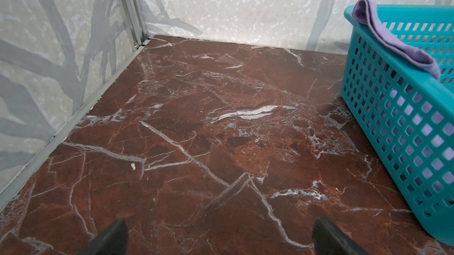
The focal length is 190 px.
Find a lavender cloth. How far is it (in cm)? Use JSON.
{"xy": [364, 12], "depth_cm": 18.9}
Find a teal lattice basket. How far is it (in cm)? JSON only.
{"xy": [427, 135], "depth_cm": 15.3}
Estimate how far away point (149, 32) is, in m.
0.444
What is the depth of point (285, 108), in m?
0.267
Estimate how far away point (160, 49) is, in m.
0.363
